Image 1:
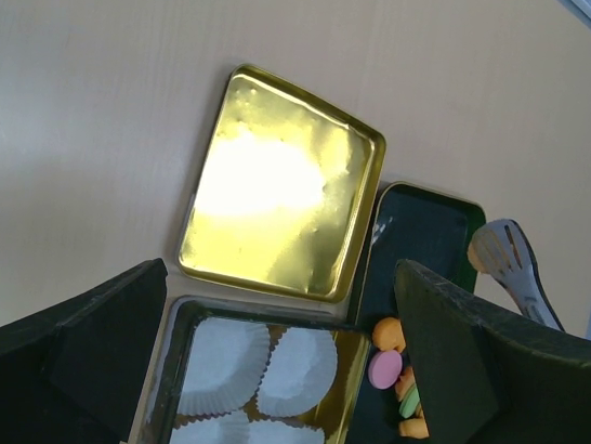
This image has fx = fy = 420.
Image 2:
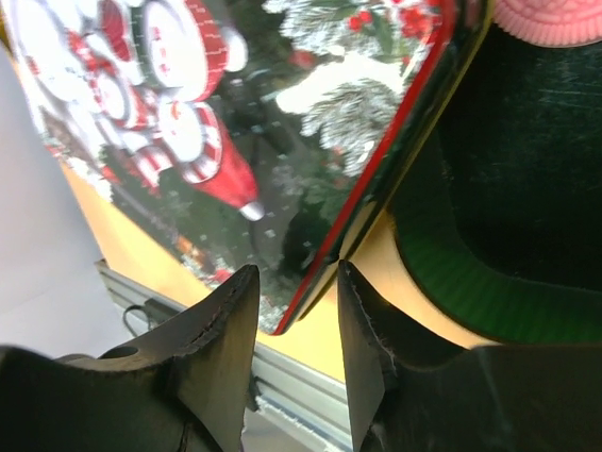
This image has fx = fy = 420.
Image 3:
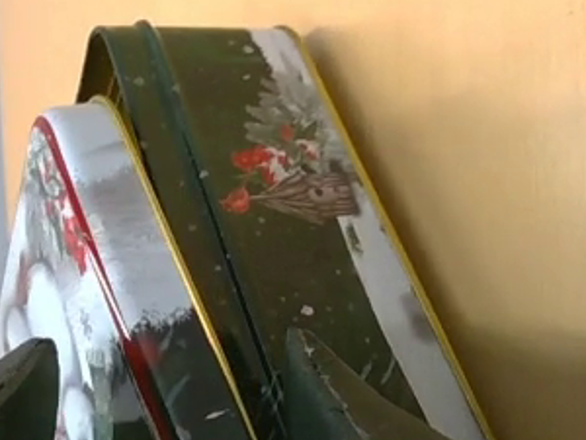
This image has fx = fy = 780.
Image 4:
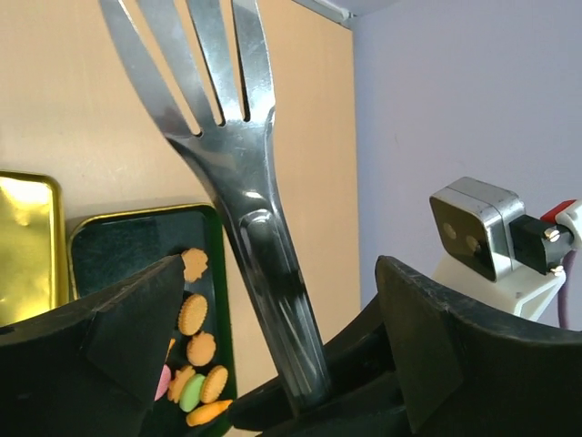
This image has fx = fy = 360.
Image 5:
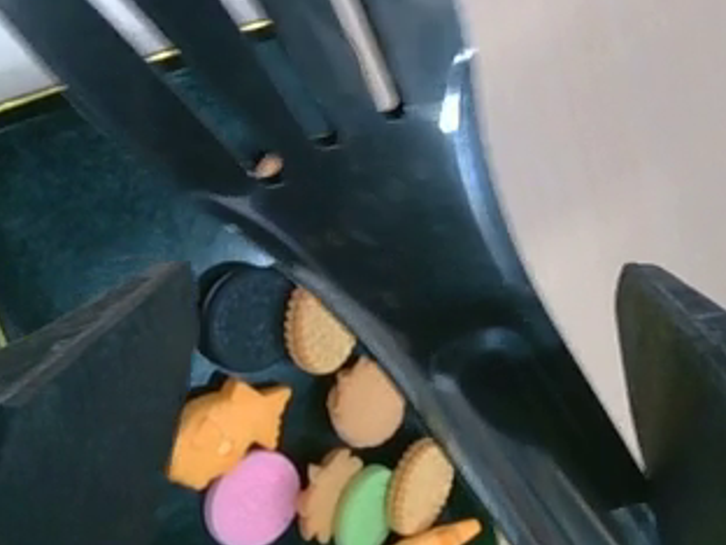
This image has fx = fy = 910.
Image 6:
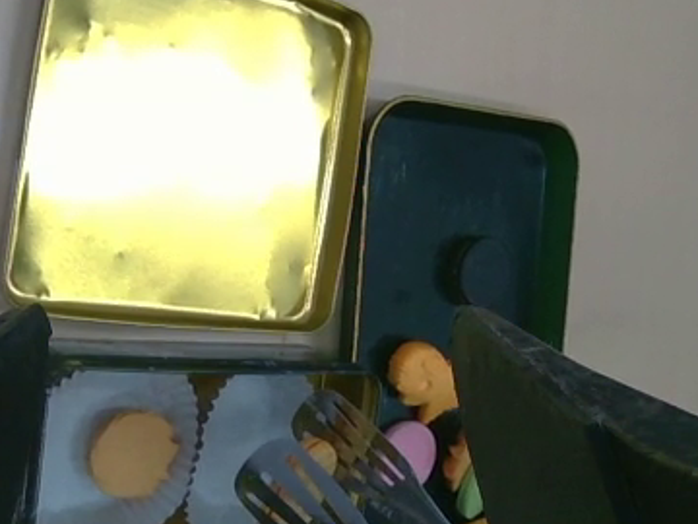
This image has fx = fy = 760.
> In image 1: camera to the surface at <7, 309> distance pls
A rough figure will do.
The estimated depth of the surface at <7, 309> from the camera is 274 mm.
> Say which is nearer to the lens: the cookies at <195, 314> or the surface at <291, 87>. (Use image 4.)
Out of the cookies at <195, 314> and the surface at <291, 87>, closest to the camera is the cookies at <195, 314>.
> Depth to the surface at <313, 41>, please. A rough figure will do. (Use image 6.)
The surface at <313, 41> appears at a camera distance of 400 mm.
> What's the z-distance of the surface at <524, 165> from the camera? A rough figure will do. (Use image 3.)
The depth of the surface at <524, 165> is 162 mm.
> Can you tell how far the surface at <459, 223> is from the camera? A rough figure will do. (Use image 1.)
The distance from the camera to the surface at <459, 223> is 509 mm.
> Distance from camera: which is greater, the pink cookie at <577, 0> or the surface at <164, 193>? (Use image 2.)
From the camera's viewpoint, the farther of the pink cookie at <577, 0> and the surface at <164, 193> is the surface at <164, 193>.
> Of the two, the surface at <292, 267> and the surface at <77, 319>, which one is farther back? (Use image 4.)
Of the surface at <292, 267> and the surface at <77, 319>, the one farther from the camera is the surface at <292, 267>.
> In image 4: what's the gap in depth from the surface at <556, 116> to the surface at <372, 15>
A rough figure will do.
The front-to-back separation from the surface at <556, 116> back to the surface at <372, 15> is 157 mm.
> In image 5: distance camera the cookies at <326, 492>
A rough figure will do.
The range from the camera to the cookies at <326, 492> is 427 mm.
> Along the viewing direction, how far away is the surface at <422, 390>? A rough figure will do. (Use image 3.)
The picture puts the surface at <422, 390> at a depth of 153 mm.
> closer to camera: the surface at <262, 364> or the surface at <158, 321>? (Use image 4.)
Measured from the camera, the closer of the surface at <262, 364> and the surface at <158, 321> is the surface at <158, 321>.
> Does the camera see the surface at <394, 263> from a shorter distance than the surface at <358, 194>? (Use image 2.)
no
